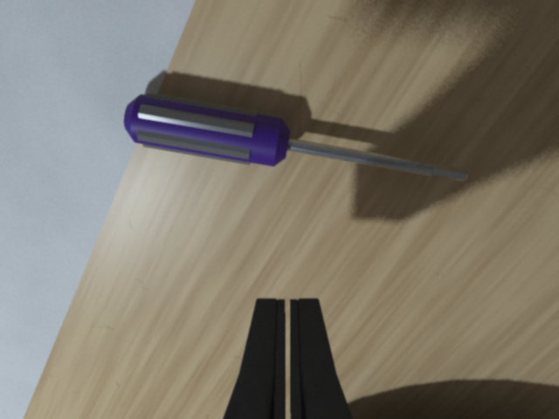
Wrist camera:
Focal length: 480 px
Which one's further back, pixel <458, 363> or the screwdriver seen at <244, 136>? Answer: pixel <458, 363>
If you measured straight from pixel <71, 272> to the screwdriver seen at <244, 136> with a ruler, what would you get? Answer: 89 mm
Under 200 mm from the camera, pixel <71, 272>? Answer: yes
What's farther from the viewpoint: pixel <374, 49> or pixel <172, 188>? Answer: pixel <172, 188>
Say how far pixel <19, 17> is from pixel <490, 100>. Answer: 134 mm
